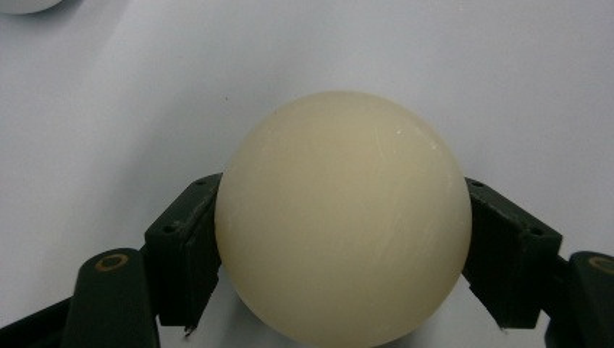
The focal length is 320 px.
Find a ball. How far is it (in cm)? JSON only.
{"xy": [343, 206], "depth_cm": 6.9}
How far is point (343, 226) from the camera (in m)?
0.069
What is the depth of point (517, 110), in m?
0.117
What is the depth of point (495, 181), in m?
0.114
